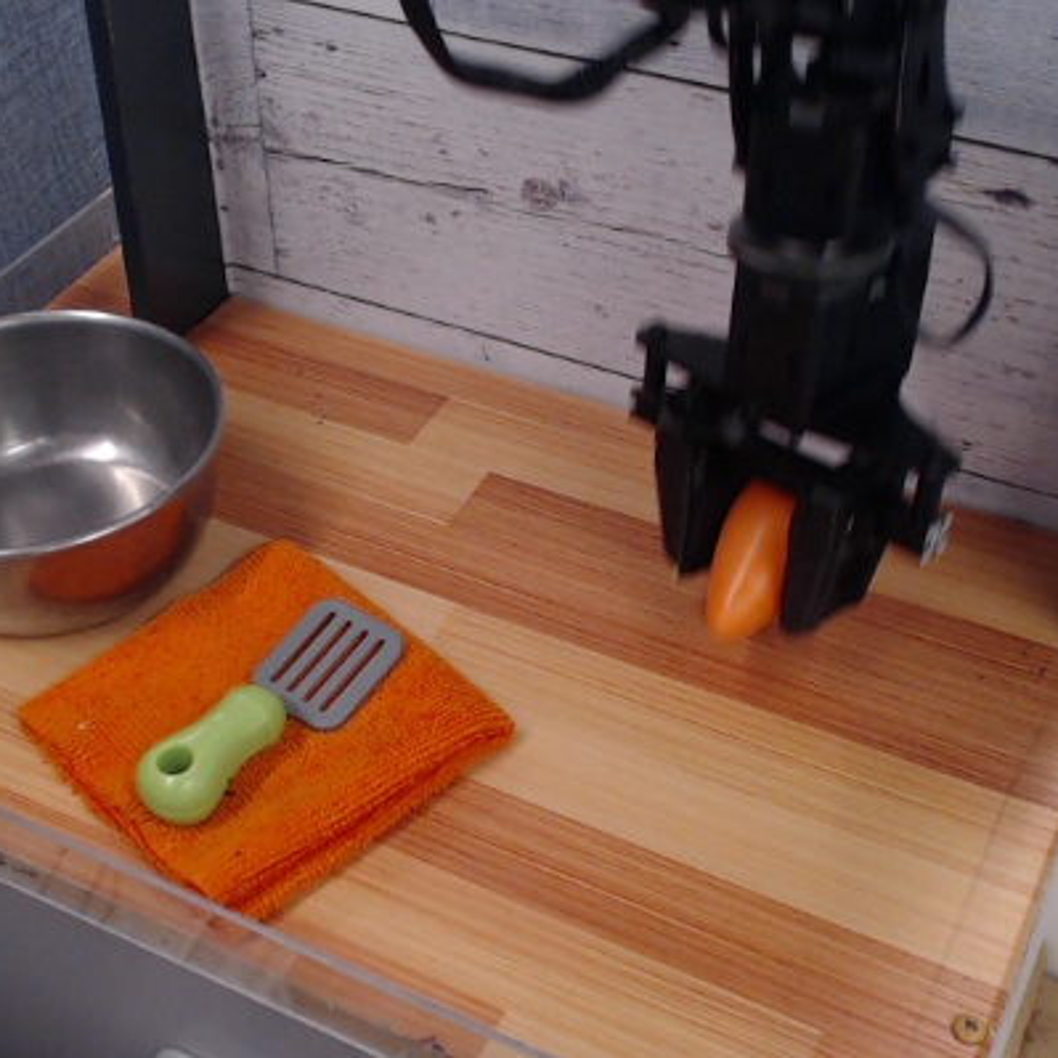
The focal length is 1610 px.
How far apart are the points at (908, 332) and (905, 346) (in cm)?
0.4
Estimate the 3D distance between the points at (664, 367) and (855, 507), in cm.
7.6
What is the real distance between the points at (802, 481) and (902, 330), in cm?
4.7
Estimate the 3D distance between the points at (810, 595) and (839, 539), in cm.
2.2
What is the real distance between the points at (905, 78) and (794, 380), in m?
0.080
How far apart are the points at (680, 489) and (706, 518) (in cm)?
1.5
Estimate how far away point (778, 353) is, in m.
0.410
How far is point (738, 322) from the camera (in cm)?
41.6
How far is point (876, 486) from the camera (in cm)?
41.6
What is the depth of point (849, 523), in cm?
41.6
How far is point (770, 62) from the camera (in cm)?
39.3
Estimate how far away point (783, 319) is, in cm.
40.4
